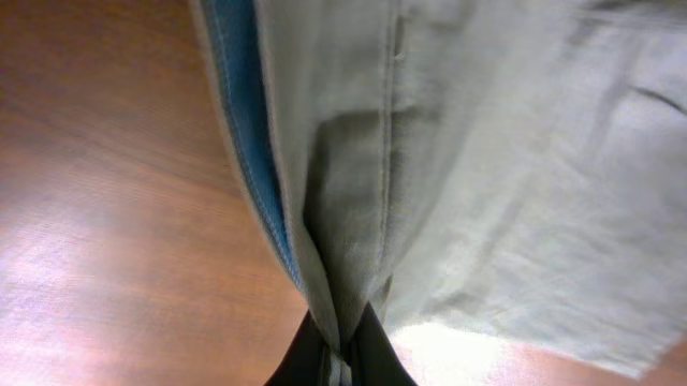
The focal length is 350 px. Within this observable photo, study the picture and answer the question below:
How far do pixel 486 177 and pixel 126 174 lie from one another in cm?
25.2

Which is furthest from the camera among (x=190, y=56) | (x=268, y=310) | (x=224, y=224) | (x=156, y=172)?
(x=268, y=310)

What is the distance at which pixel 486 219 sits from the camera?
0.899 feet

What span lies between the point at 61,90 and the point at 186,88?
6.9cm

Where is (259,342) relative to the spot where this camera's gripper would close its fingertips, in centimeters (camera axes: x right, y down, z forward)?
(-7.0, 8.9, 19.1)

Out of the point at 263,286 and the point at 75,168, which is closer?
the point at 75,168

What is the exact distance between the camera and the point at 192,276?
0.257m

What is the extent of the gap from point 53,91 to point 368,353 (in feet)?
0.788

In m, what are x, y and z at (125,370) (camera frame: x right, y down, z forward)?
(-0.177, 0.142, 0.277)

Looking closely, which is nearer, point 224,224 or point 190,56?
point 190,56

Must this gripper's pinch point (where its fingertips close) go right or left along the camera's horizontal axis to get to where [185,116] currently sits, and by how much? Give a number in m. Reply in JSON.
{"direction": "left", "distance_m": 0.098}

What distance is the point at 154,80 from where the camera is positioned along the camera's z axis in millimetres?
205

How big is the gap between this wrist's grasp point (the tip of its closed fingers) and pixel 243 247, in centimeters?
17.3

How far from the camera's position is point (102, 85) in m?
0.201

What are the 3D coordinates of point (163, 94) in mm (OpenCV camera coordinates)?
(-109, -60, 208)

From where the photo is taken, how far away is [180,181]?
23.4 centimetres

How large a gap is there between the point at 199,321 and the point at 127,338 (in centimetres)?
6.0

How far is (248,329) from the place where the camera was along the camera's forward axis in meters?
0.280

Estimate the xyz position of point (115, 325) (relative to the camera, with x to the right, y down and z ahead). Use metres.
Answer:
(-0.177, 0.102, 0.266)

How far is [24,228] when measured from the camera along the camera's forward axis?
0.224m

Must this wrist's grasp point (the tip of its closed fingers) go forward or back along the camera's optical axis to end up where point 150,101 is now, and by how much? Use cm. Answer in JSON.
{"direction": "forward", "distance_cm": 11.3}

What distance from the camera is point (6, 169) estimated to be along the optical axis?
21.0cm

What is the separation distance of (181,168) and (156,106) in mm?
42

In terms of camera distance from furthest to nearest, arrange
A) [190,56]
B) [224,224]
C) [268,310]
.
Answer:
[268,310], [224,224], [190,56]

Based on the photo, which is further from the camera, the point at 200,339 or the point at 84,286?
the point at 200,339

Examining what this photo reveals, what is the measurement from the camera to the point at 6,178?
8.33 inches

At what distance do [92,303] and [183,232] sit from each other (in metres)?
0.087
